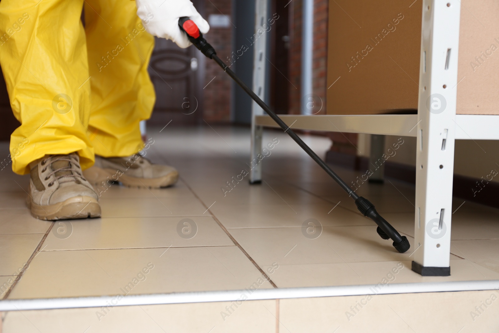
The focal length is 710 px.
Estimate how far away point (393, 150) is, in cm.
204.6
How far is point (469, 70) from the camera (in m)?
1.106
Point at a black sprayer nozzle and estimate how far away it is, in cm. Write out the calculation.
Position in the image: (360, 200)
Edges: (178, 21), (406, 250)
Apparent span = √((406 − 178)² + (250 − 21)²) = 323 px
Actual span ≈ 56.3 cm
Distance = focal length × actual span / apparent span = 710 × 56.3 / 323 = 123.8 cm
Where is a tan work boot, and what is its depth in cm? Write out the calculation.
Position in the image: (131, 173)
Edges: (83, 172), (178, 175)
Apparent span = √((178 − 83)² + (175 − 172)²) = 95 px
Actual span ≈ 24.1 cm
Distance = focal length × actual span / apparent span = 710 × 24.1 / 95 = 180.1 cm
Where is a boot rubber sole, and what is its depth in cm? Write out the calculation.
Position in the image: (127, 180)
Edges: (83, 174), (176, 181)
Apparent span = √((176 − 83)² + (181 − 174)²) = 93 px
Actual span ≈ 23.4 cm
Distance = focal length × actual span / apparent span = 710 × 23.4 / 93 = 178.6 cm
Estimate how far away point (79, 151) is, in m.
1.447
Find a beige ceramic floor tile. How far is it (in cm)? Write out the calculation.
Position in the image: (131, 268)
Edges: (23, 276), (254, 266)
Apparent span = √((254 − 23)² + (276 − 266)²) = 231 px
Actual span ≈ 34.6 cm
Distance = focal length × actual span / apparent span = 710 × 34.6 / 231 = 106.3 cm
